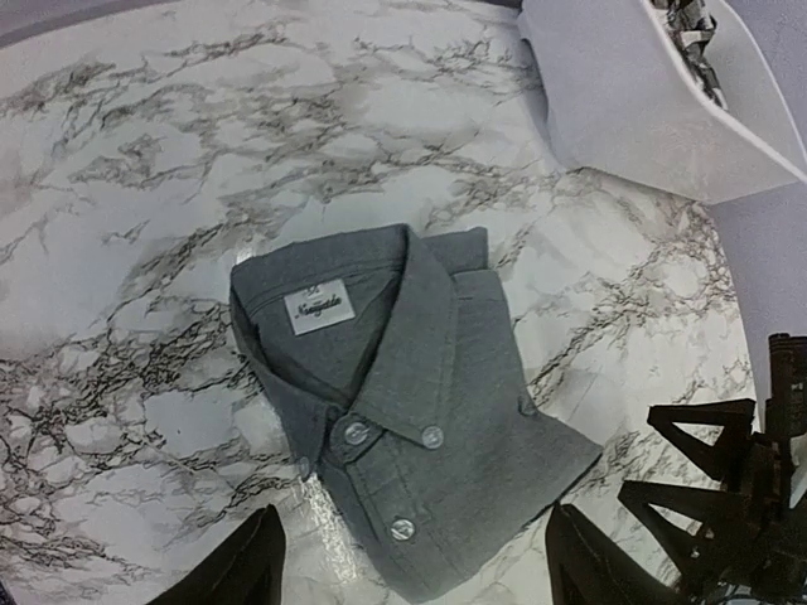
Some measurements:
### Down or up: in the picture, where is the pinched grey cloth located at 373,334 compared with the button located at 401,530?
up

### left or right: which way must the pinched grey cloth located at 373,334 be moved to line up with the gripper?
right

